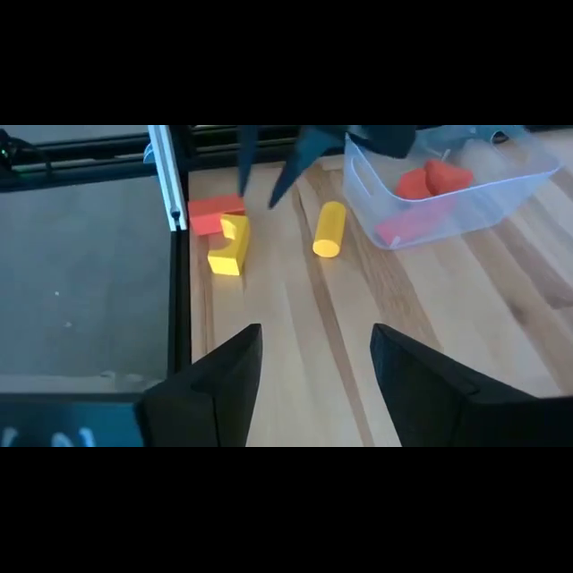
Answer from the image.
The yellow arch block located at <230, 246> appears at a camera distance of 11.9 inches.
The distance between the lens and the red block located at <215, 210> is 12.6 inches.
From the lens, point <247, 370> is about 3.3 inches away.
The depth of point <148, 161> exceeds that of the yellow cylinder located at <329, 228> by 2.2 inches.
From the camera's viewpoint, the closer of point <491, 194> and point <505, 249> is point <491, 194>.
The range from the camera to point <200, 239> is 13.3 inches.
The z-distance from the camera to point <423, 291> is 11.9 inches.
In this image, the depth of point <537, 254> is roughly 13.0 inches.
